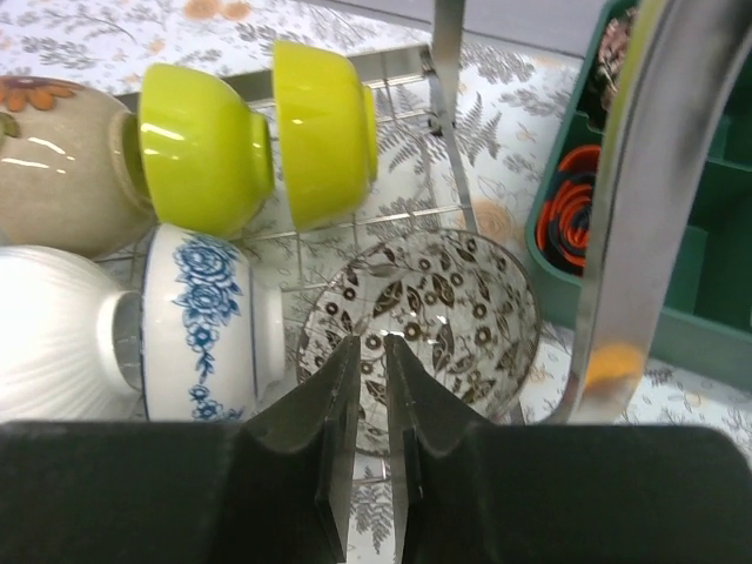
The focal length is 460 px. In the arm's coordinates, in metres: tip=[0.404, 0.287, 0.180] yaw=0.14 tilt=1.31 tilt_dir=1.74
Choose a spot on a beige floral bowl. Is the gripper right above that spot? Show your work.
Beige floral bowl: pixel (448, 290)
Spot straight below the gripper: (402, 424)
Gap right in the picture ≈ 0.031 m
Gap up in the picture ≈ 0.053 m
Picture right, in the arm's axes = (cos(yaw), sin(yaw)) = (cos(0.14), sin(0.14)) = (0.990, 0.140)
Picture up, in the arm's axes = (-sin(yaw), cos(yaw)) = (-0.140, 0.990)
Move = gap right · picture right + gap up · picture up = 0.031 · (0.990, 0.140) + 0.053 · (-0.140, 0.990) = (0.023, 0.057) m
Goal = tip + move = (0.404, 0.287) + (0.023, 0.057) = (0.427, 0.344) m
Distance to move = √(0.023² + 0.057²) = 0.061 m
Lined up (within 0.02 m)? 0.061 ≥ 0.02, so no
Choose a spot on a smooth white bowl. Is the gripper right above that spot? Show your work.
Smooth white bowl: pixel (68, 334)
Spot straight below the gripper: (402, 424)
Gap right in the picture ≈ -0.140 m
Gap up in the picture ≈ 0.021 m
Picture right, in the arm's axes = (cos(yaw), sin(yaw)) = (cos(0.14), sin(0.14)) = (0.990, 0.140)
Picture up, in the arm's axes = (-sin(yaw), cos(yaw)) = (-0.140, 0.990)
Move = gap right · picture right + gap up · picture up = -0.140 · (0.990, 0.140) + 0.021 · (-0.140, 0.990) = (-0.142, 0.001) m
Goal = tip + move = (0.404, 0.287) + (-0.142, 0.001) = (0.262, 0.288) m
Distance to move = √((-0.142)² + 0.001²) = 0.142 m
Lined up (within 0.02 m)? 0.142 ≥ 0.02, so no
